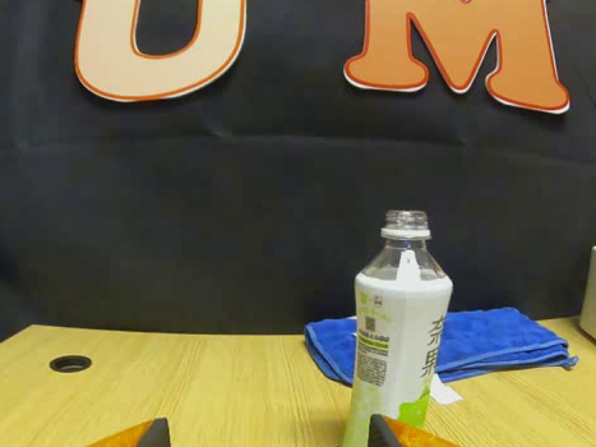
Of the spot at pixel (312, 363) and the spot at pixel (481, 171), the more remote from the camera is the spot at pixel (481, 171).
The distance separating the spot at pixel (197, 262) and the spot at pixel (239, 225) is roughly nine centimetres.
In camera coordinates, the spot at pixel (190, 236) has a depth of sixty centimetres.
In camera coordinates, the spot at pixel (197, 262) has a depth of sixty-one centimetres.
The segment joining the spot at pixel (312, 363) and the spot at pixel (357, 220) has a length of twenty-five centimetres.
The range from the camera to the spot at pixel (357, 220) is sixty-one centimetres.
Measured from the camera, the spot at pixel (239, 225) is sixty-one centimetres away.
